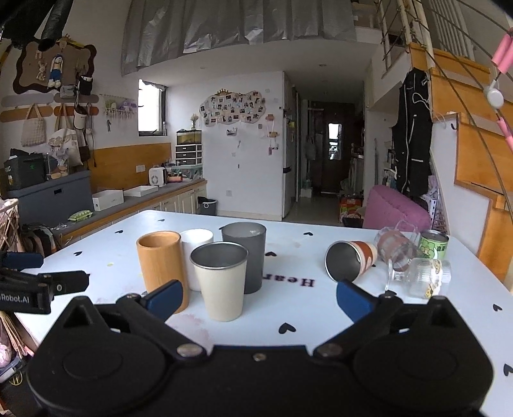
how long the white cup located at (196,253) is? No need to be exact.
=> 11 cm.
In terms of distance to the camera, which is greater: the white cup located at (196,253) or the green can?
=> The green can.
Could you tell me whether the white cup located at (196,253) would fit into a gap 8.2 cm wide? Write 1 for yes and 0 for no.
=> 1
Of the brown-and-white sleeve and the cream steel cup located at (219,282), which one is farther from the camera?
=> The brown-and-white sleeve.
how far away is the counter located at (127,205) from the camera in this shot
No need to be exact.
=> 177 cm.
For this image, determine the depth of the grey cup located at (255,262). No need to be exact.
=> 37 cm.
